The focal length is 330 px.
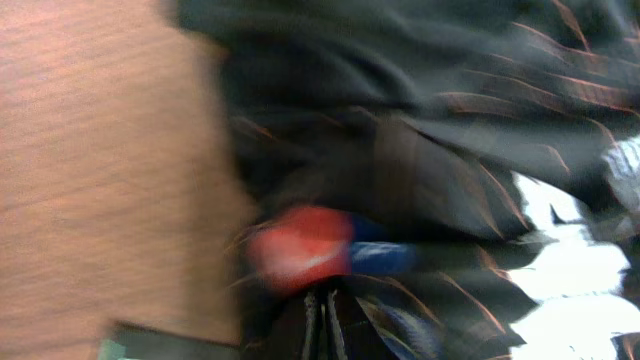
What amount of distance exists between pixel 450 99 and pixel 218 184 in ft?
0.29

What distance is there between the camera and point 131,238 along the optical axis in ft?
0.37

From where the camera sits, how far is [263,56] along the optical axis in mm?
120

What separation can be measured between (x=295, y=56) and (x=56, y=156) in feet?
0.31

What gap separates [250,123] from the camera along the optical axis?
0.386 feet

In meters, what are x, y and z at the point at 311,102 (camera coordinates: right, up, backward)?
(-0.004, 0.028, -0.118)

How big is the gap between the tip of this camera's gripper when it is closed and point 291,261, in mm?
13

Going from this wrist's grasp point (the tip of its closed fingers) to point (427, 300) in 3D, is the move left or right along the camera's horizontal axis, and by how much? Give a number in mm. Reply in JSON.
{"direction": "right", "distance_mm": 35}

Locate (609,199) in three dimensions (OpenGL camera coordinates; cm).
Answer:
(9.8, -0.6, -11.0)

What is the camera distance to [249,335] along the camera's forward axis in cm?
10.6

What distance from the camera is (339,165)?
0.11 m

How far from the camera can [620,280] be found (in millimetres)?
107

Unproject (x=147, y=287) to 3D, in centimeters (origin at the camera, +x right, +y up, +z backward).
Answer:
(-6.0, -3.7, -11.1)

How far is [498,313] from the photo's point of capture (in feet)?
0.35

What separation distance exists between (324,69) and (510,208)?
0.08m

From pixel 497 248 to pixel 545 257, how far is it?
1.6 centimetres

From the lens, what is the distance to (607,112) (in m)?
0.12

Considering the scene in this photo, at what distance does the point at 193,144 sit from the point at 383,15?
8.6 cm

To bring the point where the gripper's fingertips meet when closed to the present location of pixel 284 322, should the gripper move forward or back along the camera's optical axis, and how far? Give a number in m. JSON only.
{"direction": "back", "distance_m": 0.028}

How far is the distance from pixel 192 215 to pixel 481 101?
11.2cm

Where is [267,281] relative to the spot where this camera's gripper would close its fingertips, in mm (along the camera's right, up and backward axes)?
(-16, 3, -4)

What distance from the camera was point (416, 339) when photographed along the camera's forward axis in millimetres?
105
